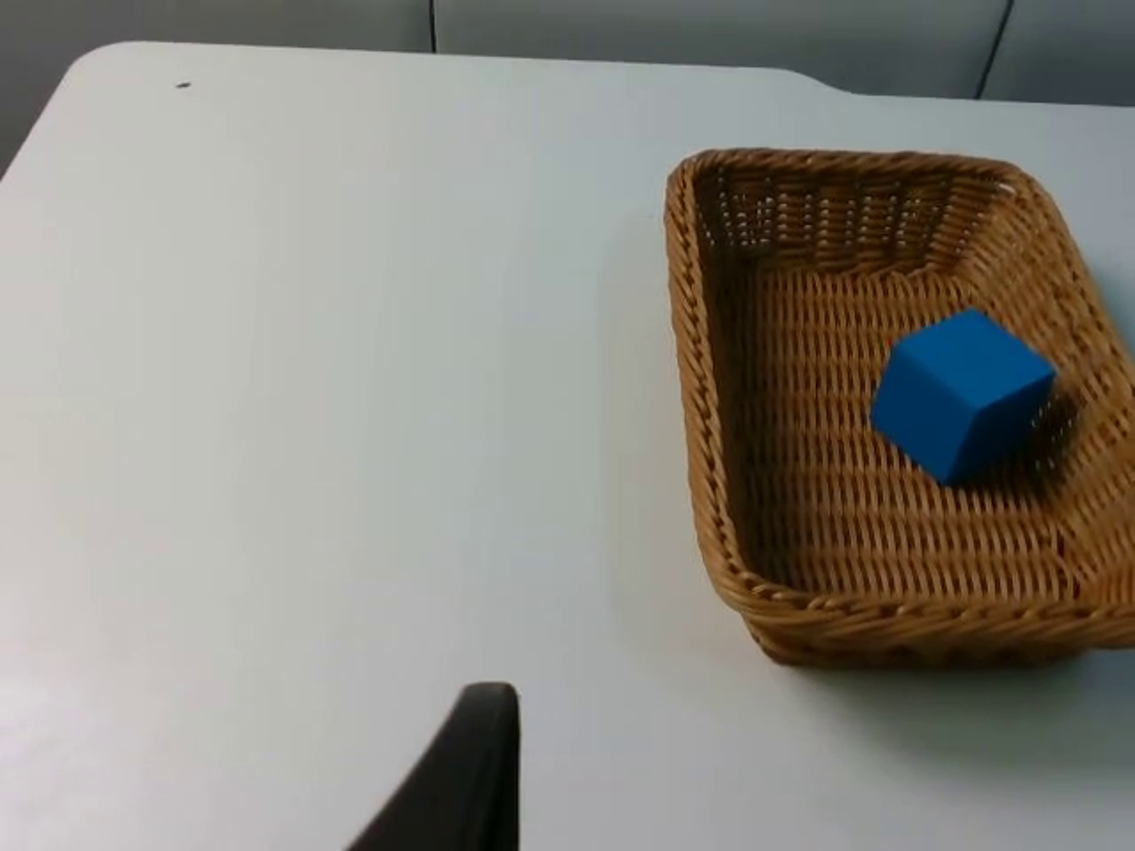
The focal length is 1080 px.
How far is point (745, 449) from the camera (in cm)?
52.1
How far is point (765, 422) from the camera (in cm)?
53.3
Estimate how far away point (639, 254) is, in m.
0.628
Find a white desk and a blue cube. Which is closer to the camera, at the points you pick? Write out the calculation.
White desk: at (321, 392), depth ≈ 54.6 cm
Blue cube: at (962, 394), depth ≈ 47.2 cm
Depths: 47.2 < 54.6
Answer: blue cube
